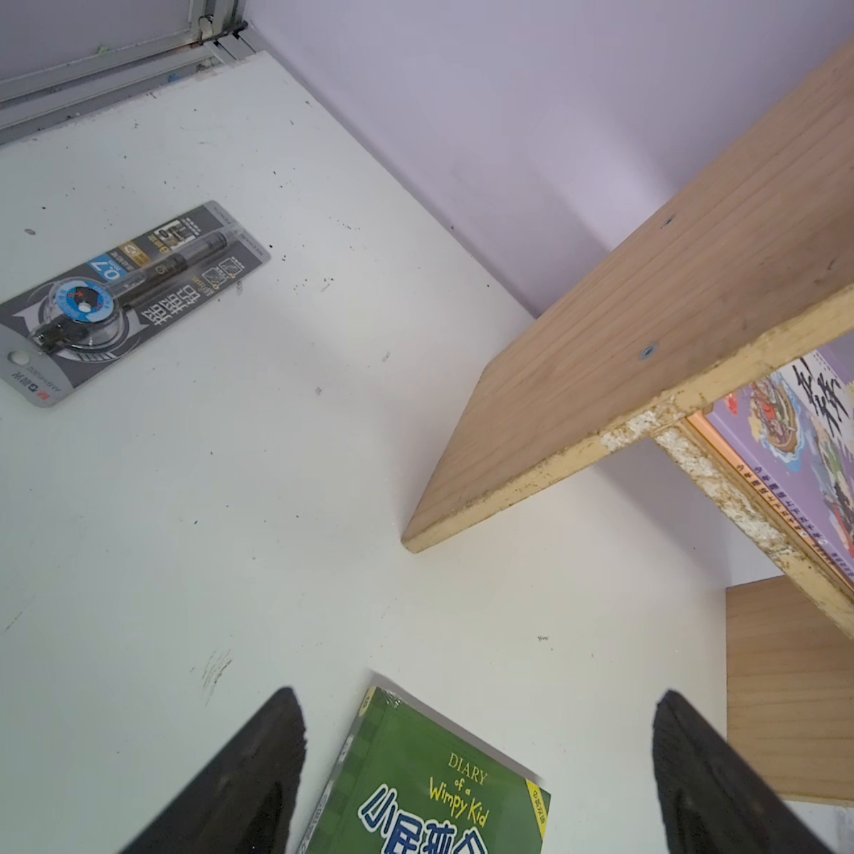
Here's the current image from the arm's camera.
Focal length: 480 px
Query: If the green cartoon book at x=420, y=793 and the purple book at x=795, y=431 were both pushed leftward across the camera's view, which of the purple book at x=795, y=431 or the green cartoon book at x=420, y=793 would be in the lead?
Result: the green cartoon book
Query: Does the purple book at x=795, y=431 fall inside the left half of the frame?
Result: no
